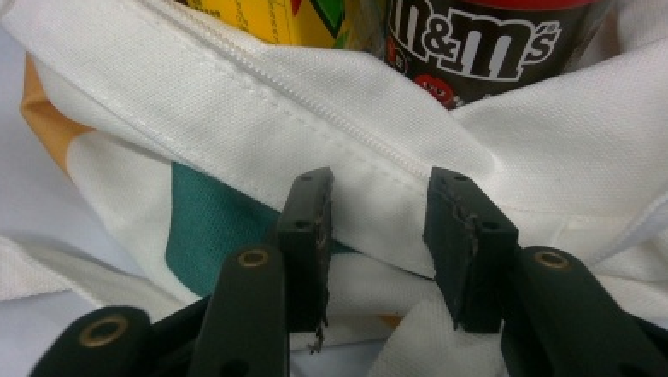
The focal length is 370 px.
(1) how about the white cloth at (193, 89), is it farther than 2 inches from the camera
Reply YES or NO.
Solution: YES.
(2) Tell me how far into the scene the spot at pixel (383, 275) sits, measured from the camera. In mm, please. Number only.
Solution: 105
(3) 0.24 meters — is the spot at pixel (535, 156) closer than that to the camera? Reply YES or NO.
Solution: YES.
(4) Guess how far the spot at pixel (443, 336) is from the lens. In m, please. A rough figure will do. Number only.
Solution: 0.08
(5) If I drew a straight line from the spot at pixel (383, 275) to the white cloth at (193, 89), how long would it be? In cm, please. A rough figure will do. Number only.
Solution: 7
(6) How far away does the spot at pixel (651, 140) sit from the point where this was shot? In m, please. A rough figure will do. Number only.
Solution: 0.09
